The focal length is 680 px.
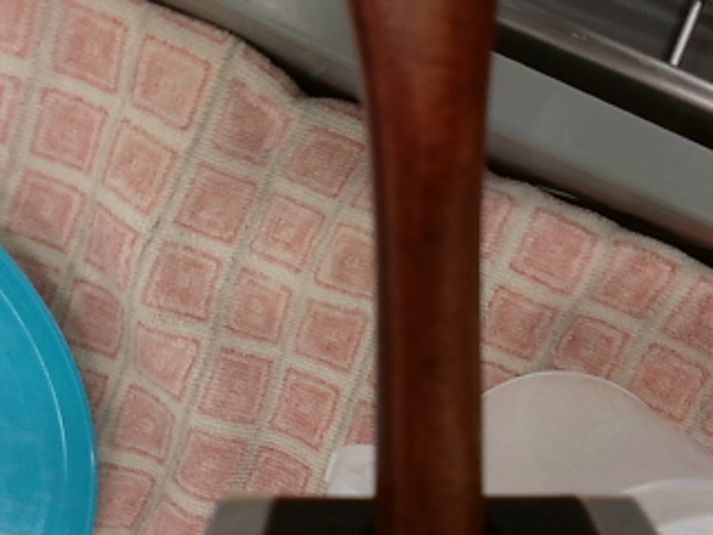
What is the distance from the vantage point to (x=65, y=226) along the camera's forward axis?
17.7 centimetres

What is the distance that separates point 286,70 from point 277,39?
0.019 meters

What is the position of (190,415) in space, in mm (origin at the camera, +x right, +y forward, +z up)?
(-47, 181, -40)

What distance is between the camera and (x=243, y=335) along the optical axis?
0.605 ft

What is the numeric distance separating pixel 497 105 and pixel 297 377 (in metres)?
0.090

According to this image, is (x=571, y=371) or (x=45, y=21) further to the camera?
(x=571, y=371)

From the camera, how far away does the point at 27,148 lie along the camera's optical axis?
172 millimetres

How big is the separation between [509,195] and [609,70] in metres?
0.037

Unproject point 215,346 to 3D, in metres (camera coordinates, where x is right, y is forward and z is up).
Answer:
(-0.041, 0.180, -0.021)

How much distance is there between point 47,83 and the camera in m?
0.167

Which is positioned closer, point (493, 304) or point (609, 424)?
point (609, 424)

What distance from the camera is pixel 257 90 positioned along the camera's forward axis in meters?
0.166

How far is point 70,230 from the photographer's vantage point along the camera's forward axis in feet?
0.580

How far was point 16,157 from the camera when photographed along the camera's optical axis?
17.2 cm

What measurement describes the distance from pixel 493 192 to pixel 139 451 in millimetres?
118

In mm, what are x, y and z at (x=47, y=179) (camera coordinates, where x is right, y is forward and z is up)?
(-81, 174, 22)

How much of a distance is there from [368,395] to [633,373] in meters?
0.072

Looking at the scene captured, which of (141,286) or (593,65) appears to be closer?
(593,65)

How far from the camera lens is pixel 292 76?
0.178 meters

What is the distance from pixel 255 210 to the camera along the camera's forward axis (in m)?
0.179
